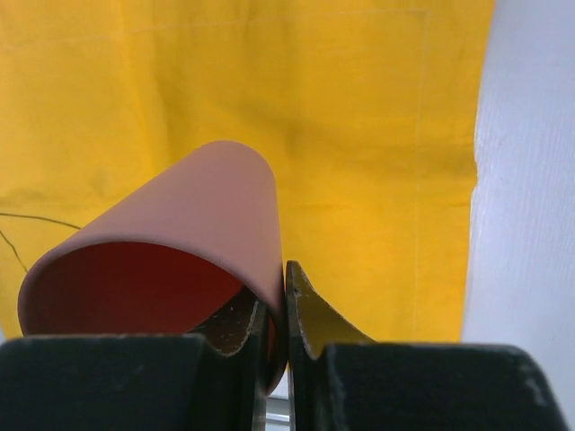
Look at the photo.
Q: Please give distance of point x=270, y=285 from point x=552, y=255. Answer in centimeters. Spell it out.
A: Twenty-nine centimetres.
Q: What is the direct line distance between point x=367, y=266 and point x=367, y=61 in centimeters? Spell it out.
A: Seventeen centimetres.
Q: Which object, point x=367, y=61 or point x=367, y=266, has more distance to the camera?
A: Point x=367, y=266.
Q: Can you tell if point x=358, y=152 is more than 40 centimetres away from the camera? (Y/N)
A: N.
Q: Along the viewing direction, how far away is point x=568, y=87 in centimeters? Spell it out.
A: Twenty-five centimetres.
